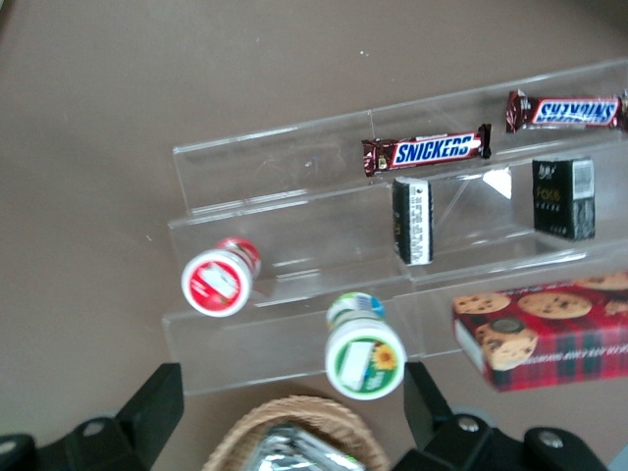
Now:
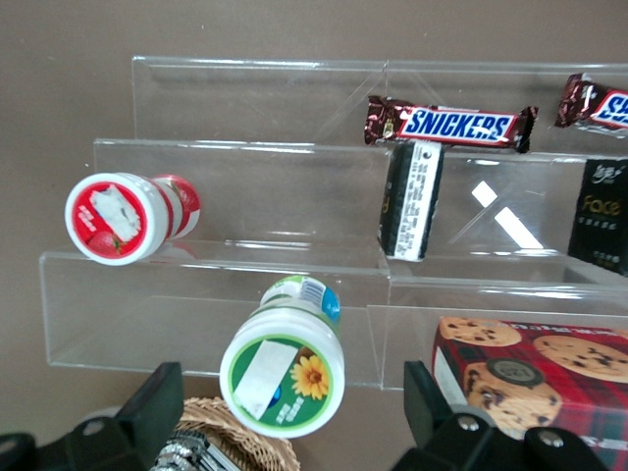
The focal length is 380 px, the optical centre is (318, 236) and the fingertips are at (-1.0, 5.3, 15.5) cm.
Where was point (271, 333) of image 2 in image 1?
[354, 337]
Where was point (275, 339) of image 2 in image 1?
[357, 340]
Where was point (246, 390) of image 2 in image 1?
[348, 374]
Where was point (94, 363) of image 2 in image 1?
[217, 386]
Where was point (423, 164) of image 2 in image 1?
[418, 197]
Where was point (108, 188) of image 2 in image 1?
[210, 265]
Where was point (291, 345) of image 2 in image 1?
[367, 341]
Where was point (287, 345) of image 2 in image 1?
[365, 342]
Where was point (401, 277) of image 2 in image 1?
[420, 277]
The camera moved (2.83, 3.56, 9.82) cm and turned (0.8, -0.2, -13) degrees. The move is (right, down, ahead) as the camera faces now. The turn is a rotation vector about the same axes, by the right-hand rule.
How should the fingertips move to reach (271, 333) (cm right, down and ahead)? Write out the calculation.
In image 1: (354, 337)
Lens distortion: small
With the camera's turn undone = (354, 337) rotated by (-0.8, 0.2, 13) degrees = (331, 348)
Parallax in x = 331 - 271 = 60 px
Pixels from centre = 331 - 318 = 13 px
Depth = (focal length * move right - pixels from centre * move ahead) / parallax = (380 * 2.83 - 13 * 9.82) / 60 = (1075.4 - 127.66) / 60 = 947.74 / 60 = 15.8 cm
Right of the camera = (x - centre x) * depth / focal length = (271 - 318) * 15.8 / 380 = -2.0 cm
Down from the camera = (y - centre y) * depth / focal length = (333 - 236) * 15.8 / 380 = 4.0 cm
From the fingertips = (right, down, depth) - fingertips = (-2.0, 4.0, 15.8) - (-1.0, 5.3, 15.5) = (-1.0, -1.3, 0.3) cm
Between the fingers? maybe
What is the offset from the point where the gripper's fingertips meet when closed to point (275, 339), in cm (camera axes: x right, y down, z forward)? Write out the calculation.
In image 1: (357, 340)
Lens distortion: small
With the camera's turn undone = (357, 340) rotated by (-0.8, 0.2, 13) degrees = (333, 352)
Parallax in x = 333 - 275 = 58 px
Pixels from centre = 333 - 318 = 15 px
Depth = (focal length * move right - pixels from centre * move ahead) / parallax = (380 * 2.83 - 15 * 9.82) / 58 = (1075.4 - 147.3) / 58 = 928.1 / 58 = 16.0 cm
Right of the camera = (x - centre x) * depth / focal length = (275 - 318) * 16.0 / 380 = -1.8 cm
Down from the camera = (y - centre y) * depth / focal length = (339 - 236) * 16.0 / 380 = 4.3 cm
From the fingertips = (right, down, depth) - fingertips = (-1.8, 4.3, 16.0) - (-1.0, 5.3, 15.5) = (-0.8, -1.0, 0.5) cm
Between the fingers? maybe
